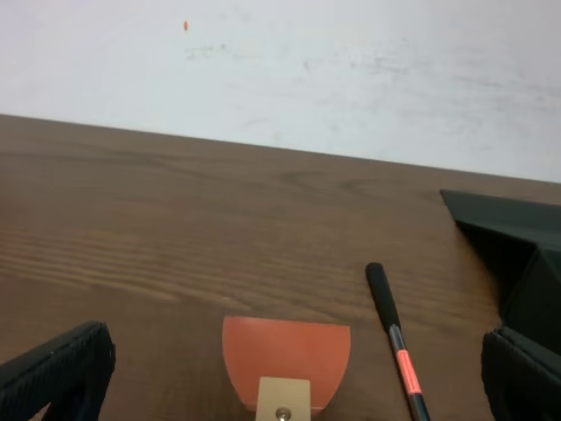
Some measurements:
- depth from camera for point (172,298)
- 0.330 metres
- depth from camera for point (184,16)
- 0.541 metres
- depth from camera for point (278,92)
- 0.576 metres
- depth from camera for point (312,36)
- 0.529 metres
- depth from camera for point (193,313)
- 0.317 metres
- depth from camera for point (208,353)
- 0.285 metres
